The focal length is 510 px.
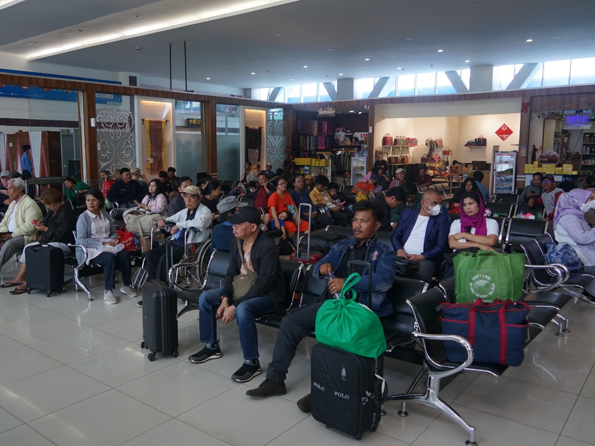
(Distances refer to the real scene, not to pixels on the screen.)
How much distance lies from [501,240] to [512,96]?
31.6ft

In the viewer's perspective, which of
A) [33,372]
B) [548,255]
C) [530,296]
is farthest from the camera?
[548,255]

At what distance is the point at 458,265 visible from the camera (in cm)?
354

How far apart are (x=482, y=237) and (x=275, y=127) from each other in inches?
509

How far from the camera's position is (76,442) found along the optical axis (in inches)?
109

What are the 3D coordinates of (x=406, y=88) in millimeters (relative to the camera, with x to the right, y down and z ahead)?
(3771, -4679, 18191)

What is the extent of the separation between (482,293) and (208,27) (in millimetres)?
8537

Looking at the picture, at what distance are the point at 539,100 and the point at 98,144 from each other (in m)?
11.3

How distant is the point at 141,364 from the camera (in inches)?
151

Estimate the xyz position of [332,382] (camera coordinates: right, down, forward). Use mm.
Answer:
(194, 885, 2867)

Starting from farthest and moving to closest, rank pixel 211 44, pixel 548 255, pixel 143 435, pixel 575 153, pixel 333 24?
1. pixel 575 153
2. pixel 211 44
3. pixel 333 24
4. pixel 548 255
5. pixel 143 435

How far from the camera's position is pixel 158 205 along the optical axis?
7401mm

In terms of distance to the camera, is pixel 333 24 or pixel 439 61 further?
pixel 439 61

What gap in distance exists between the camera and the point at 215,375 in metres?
3.69

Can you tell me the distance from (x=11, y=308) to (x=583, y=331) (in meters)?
5.58

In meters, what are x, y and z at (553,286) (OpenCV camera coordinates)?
(2.31, 0.58, 4.82)

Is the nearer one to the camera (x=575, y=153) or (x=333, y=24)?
(x=333, y=24)

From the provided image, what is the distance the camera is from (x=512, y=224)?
6.13 m

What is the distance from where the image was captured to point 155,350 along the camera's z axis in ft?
12.9

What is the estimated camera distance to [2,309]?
513 centimetres

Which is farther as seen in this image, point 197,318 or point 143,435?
point 197,318

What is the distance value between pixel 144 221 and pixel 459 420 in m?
4.62

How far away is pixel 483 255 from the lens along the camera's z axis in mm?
3511
